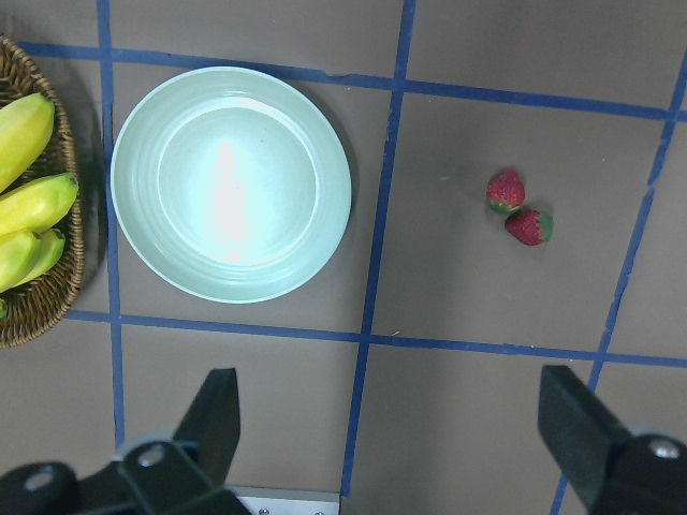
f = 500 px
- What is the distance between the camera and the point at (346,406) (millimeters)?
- ~511 mm.
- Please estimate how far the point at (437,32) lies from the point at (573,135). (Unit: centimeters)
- ~14.7 cm.
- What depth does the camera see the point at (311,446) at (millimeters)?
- ~525 mm.
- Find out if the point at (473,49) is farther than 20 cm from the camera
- Yes.
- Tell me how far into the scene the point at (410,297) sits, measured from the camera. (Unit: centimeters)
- ~47.6 cm.
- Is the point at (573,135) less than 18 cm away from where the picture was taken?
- No.
